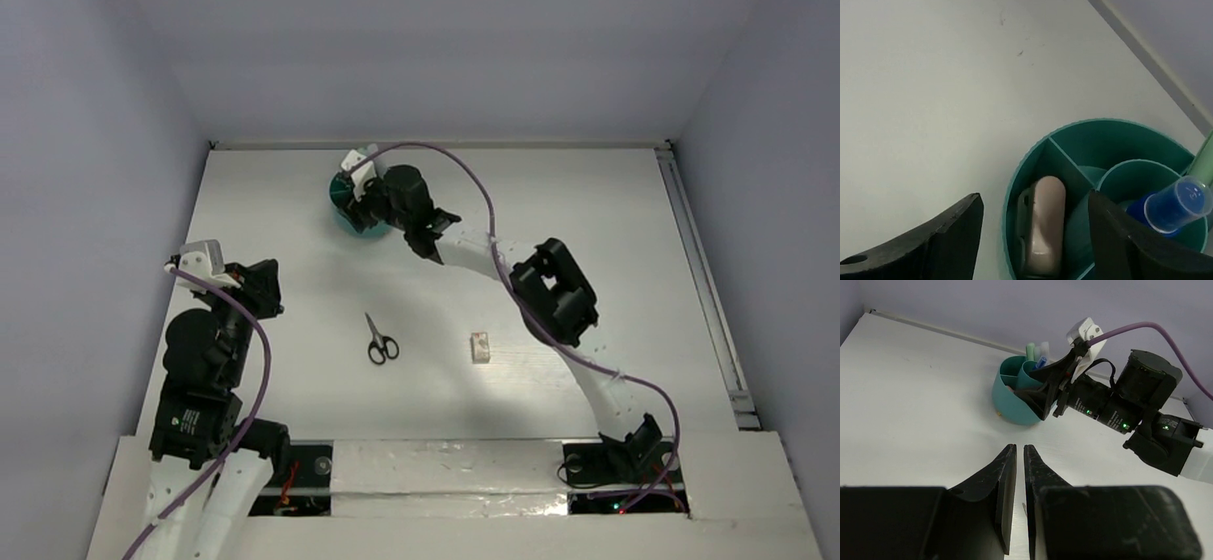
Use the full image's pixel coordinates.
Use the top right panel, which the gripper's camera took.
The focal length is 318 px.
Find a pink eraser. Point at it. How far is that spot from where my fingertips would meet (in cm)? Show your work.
Where the fingertips would meet: pixel (1034, 198), depth: about 14.9 cm
Pink eraser: pixel (1044, 224), depth: about 17.6 cm
Forward = object depth - fingertip depth = 17.6 - 14.9 = 2.7 cm
Right of the fingertips: about 0.5 cm
Down from the fingertips: about 1.7 cm
Straight-line distance = sqrt(forward^2 + right^2 + down^2) = sqrt(2.7^2 + 0.5^2 + 1.7^2) = 3.2 cm
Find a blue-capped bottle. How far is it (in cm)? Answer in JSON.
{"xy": [1178, 202], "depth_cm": 12.2}
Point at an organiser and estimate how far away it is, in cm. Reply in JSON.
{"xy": [1109, 136], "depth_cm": 22.8}
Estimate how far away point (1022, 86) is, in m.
0.334
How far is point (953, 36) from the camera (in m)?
0.346
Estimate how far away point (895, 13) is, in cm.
34.3
